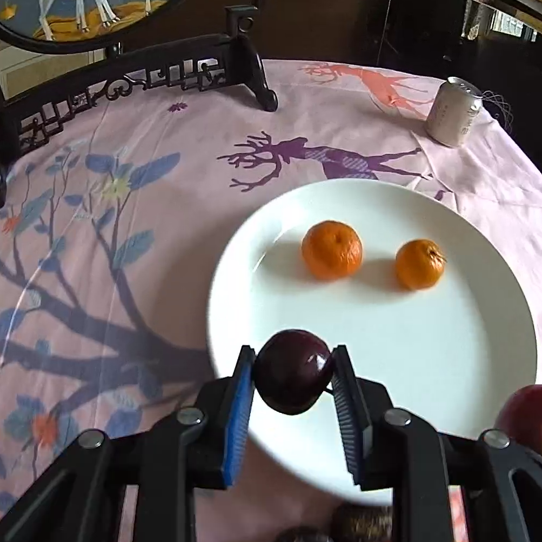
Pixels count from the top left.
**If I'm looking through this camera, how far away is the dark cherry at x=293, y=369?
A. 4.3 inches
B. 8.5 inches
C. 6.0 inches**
A.

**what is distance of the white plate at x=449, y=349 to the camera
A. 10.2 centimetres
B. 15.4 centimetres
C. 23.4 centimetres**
C.

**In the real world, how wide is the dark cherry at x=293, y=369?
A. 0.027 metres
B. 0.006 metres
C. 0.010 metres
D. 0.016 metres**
A.

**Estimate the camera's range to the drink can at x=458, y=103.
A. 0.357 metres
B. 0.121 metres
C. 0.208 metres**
A.

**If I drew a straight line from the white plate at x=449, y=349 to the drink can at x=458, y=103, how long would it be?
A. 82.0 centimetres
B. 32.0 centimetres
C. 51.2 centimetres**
B.

